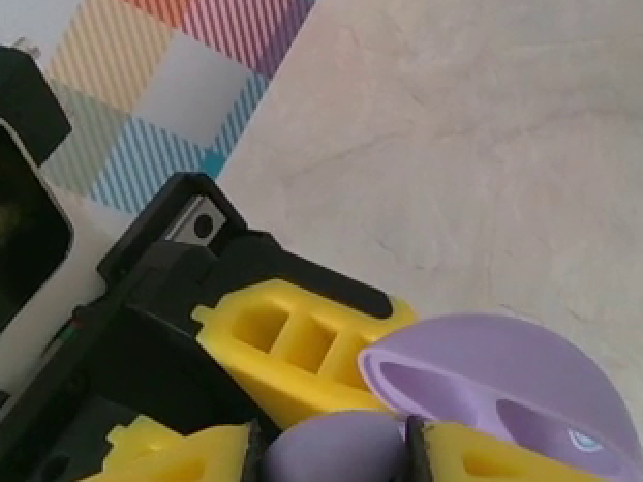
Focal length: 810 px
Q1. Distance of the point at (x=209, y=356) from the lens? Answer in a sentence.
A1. The point at (x=209, y=356) sits about 16.4 cm away.

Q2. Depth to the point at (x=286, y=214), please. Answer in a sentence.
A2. The point at (x=286, y=214) sits about 63.0 cm away.

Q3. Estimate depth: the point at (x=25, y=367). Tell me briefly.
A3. Approximately 17.9 cm.

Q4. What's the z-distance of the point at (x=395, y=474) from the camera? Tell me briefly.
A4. Roughly 8.9 cm from the viewpoint.

